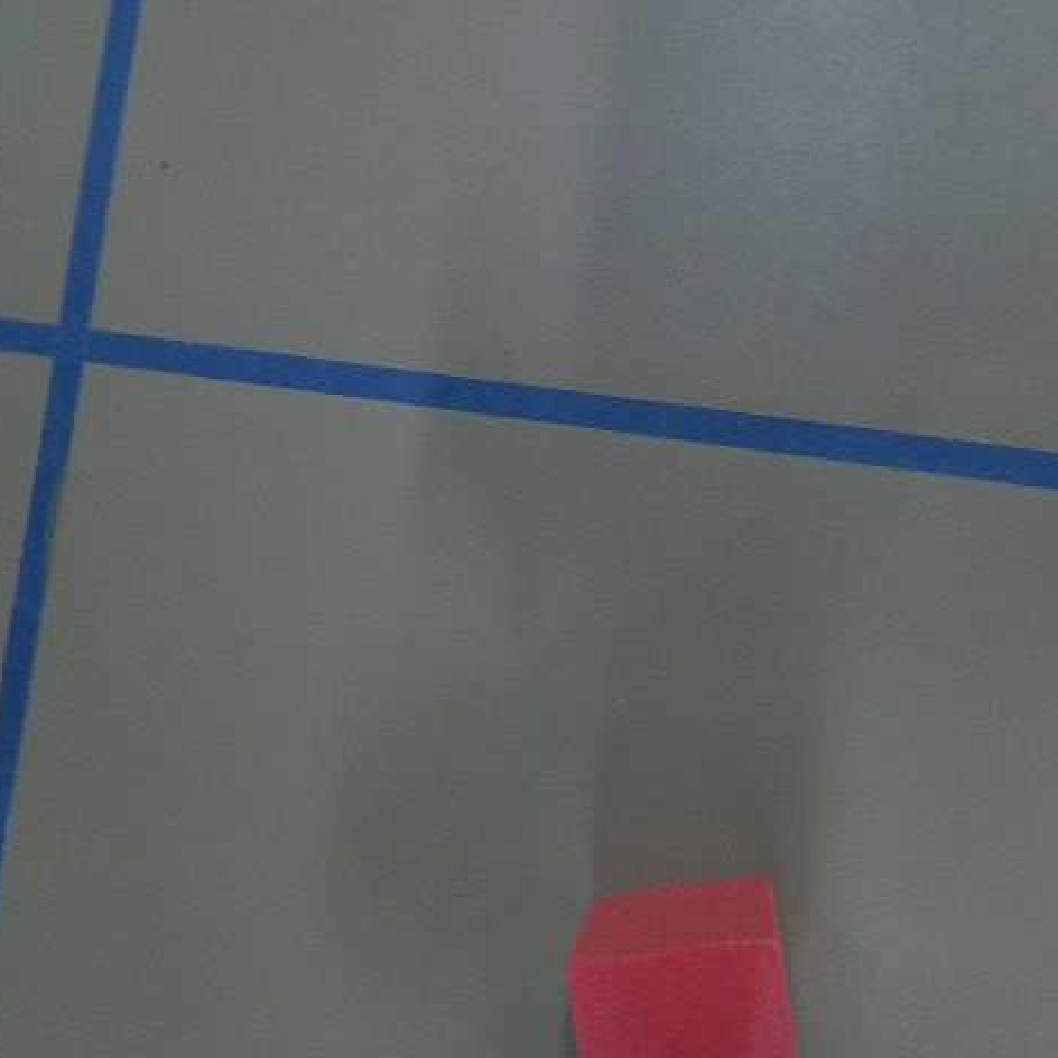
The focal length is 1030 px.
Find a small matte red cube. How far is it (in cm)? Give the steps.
Position in the image: (680, 969)
Opposite edges: (573, 999), (785, 975)
Apparent size = √((785 - 573)² + (999 - 975)²) = 213 px
True size ≈ 4.6 cm
Distance from the camera = focal length · true size / apparent size = 1030 · 4.6 / 213 = 22.2 cm
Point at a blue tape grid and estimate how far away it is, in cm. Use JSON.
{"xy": [77, 346], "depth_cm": 29.1}
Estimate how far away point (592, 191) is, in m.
0.28
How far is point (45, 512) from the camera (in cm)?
29.2
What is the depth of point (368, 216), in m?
0.28
